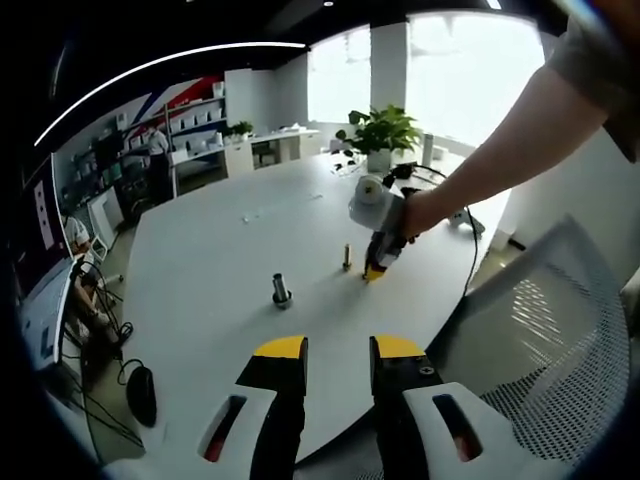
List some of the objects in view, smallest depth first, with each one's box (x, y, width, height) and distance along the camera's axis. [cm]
1. silver metal bolt: [273, 273, 16, 29]; 33.0 cm
2. white game controller: [449, 209, 37, 27]; 55.1 cm
3. green potted plant: [336, 105, 85, 67]; 86.2 cm
4. green potted plant: [231, 121, 22, 20]; 273.4 cm

